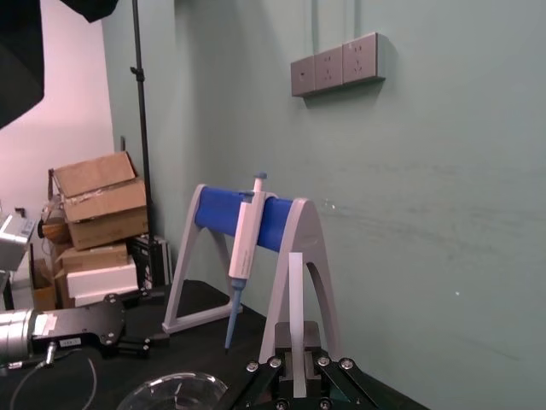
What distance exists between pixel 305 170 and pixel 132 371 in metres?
0.62

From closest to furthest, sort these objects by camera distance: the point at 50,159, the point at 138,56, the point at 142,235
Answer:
the point at 138,56 < the point at 142,235 < the point at 50,159

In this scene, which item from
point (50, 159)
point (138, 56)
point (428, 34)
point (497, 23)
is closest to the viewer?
point (497, 23)

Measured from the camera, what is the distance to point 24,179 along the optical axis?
7.029 feet

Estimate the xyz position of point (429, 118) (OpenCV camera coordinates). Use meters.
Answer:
(0.297, -0.179, 0.648)

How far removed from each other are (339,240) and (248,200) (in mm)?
467

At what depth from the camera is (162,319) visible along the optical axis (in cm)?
67.7

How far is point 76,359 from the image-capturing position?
1.800 feet

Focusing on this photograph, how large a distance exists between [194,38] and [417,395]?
4.560 feet

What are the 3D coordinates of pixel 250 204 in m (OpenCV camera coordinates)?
(-0.034, -0.008, 0.448)

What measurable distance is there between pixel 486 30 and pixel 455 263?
413mm

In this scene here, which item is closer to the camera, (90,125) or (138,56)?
(138,56)

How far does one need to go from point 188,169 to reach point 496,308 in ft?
4.06

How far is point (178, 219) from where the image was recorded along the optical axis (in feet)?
5.40

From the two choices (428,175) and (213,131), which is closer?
(428,175)

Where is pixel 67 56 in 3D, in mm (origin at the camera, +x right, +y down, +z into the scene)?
(-1377, -1015, 2197)

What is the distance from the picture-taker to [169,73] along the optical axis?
1.53 m

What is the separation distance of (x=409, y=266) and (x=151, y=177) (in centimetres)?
153.5

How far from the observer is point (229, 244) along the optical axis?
117.8cm

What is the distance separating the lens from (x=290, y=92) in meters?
0.93

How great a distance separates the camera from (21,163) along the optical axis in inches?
83.58

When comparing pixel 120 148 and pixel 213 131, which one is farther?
pixel 120 148

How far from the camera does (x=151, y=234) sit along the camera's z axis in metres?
1.18
